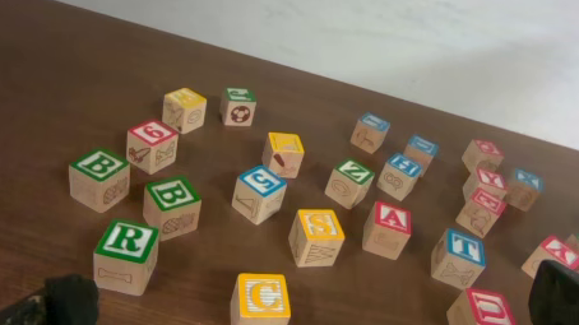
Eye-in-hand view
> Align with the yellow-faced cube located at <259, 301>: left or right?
left
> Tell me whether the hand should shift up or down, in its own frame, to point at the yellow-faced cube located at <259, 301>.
down
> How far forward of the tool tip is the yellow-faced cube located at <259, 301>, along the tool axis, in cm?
about 10.5 cm
